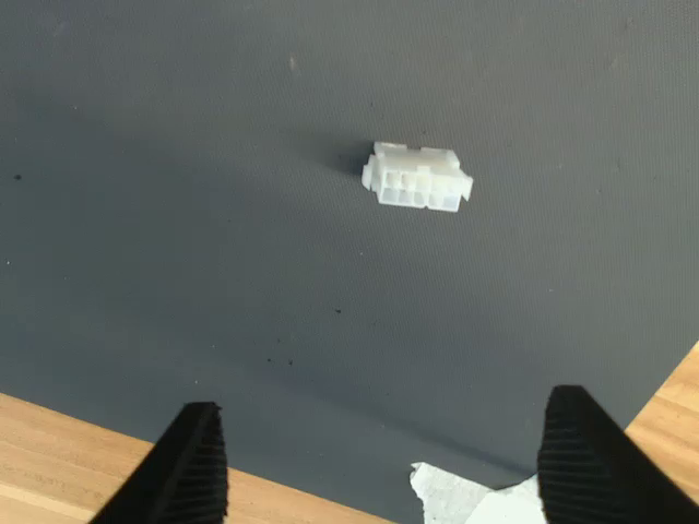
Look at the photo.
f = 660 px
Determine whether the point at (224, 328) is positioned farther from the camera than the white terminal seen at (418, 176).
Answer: yes
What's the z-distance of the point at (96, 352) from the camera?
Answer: around 23.0 cm
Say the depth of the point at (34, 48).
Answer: around 18.5 cm
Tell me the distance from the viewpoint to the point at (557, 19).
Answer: around 18.7 cm
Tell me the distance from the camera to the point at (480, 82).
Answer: around 19.3 cm
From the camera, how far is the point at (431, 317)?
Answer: around 22.8 cm
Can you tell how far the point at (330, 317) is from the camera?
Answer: around 22.7 cm
